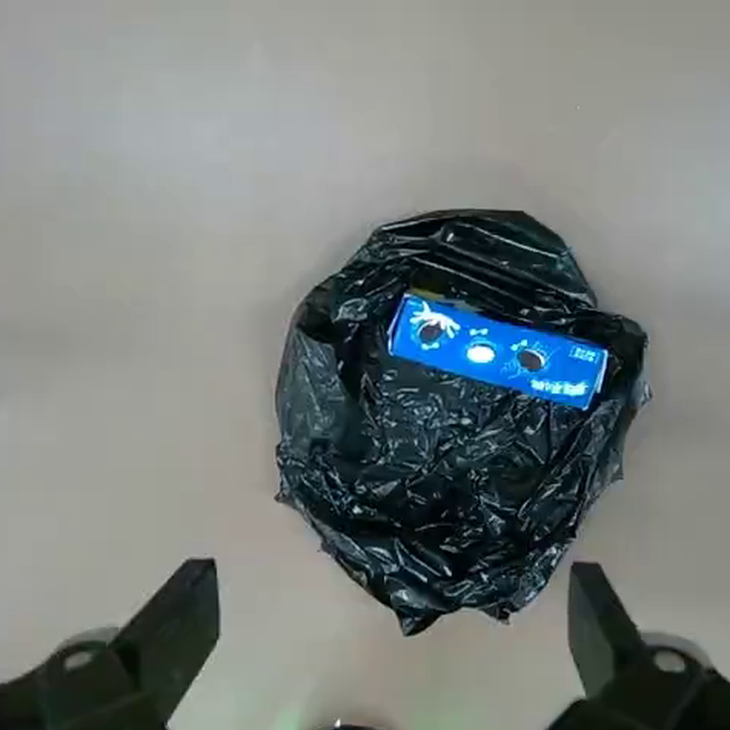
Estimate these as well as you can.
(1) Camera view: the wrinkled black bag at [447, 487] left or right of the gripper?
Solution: right
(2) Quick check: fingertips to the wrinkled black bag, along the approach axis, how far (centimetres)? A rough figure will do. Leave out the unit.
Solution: 42
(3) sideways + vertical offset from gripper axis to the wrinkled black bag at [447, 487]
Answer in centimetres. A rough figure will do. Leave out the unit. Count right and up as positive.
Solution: 2, -11
